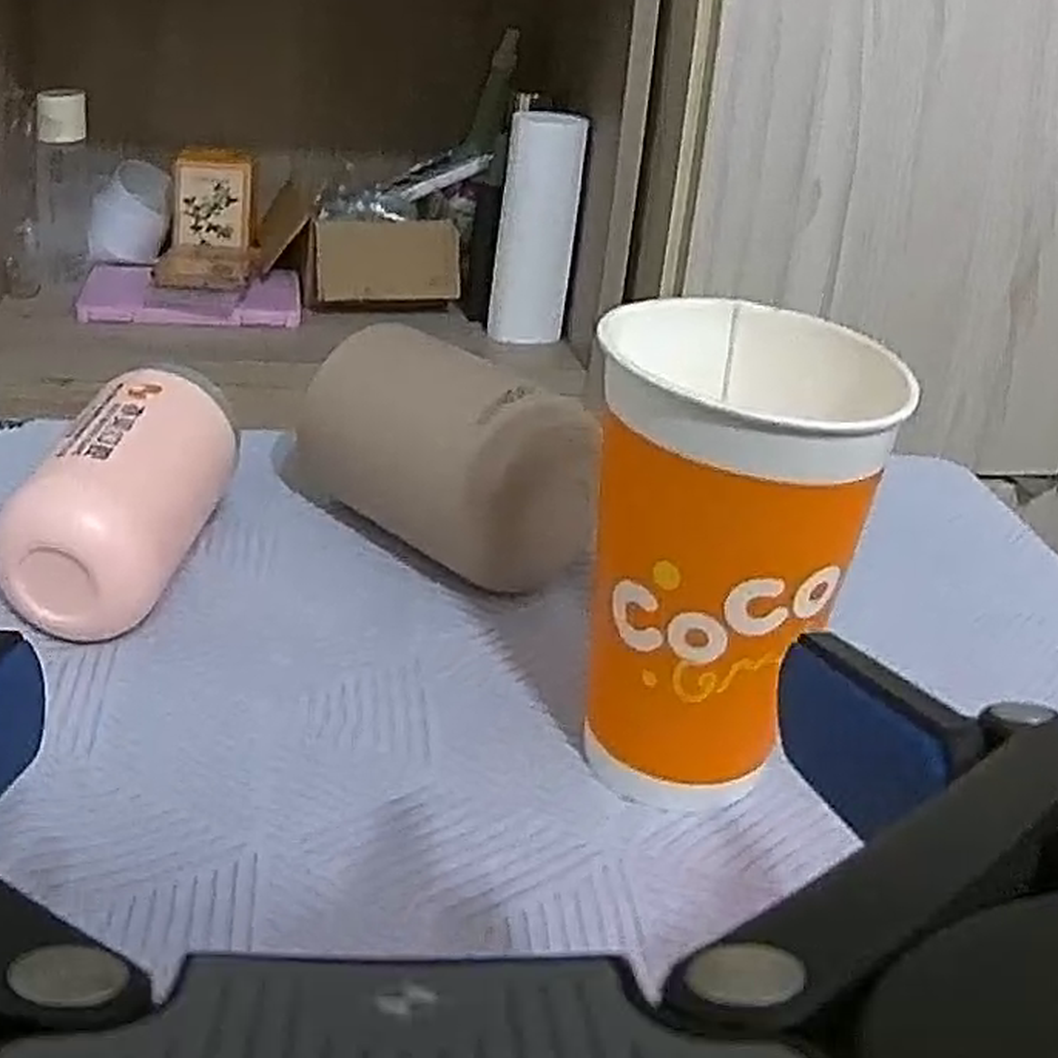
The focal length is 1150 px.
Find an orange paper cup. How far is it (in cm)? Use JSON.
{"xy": [733, 565], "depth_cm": 27.4}
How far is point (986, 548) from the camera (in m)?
0.475
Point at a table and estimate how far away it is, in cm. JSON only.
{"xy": [324, 750], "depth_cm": 33.3}
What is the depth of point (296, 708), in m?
0.350
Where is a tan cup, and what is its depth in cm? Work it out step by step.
Location: (455, 457)
Edges: (410, 545), (497, 364)
Apparent size = √((497 - 410)² + (545 - 364)²) = 201 px
Real size ≈ 7.2 cm
Distance from the camera = focal length × real size / apparent size = 1150 × 7.2 / 201 = 41.2 cm
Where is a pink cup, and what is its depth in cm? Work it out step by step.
Location: (116, 503)
Edges: (53, 451), (184, 561)
Apparent size = √((184 - 53)² + (561 - 451)²) = 171 px
Real size ≈ 5.7 cm
Distance from the camera = focal length × real size / apparent size = 1150 × 5.7 / 171 = 38.3 cm
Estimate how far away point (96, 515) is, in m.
0.349
